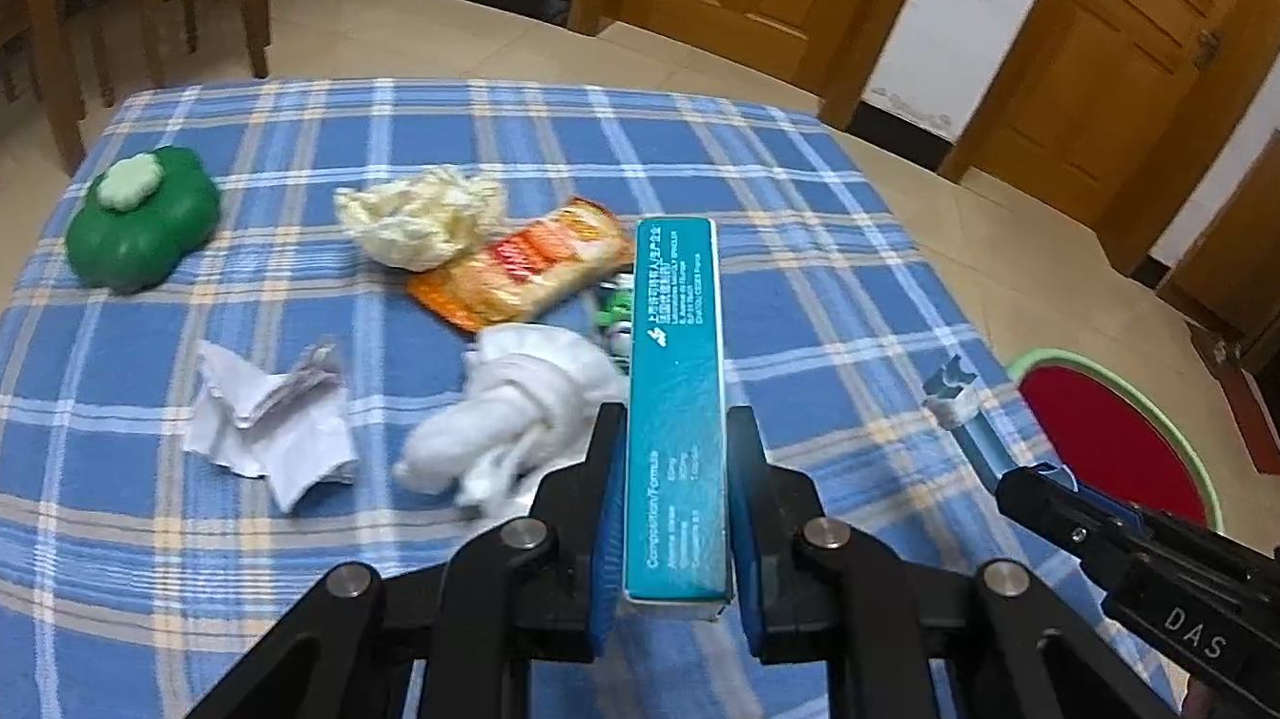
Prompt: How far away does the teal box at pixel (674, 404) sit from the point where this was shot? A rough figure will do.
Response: That's 11 centimeters.

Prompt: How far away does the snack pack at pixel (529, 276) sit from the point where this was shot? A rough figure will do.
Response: That's 24 centimeters.

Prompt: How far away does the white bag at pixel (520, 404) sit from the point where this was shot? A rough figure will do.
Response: That's 18 centimeters.

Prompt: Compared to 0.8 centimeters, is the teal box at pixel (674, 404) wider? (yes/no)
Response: Yes.

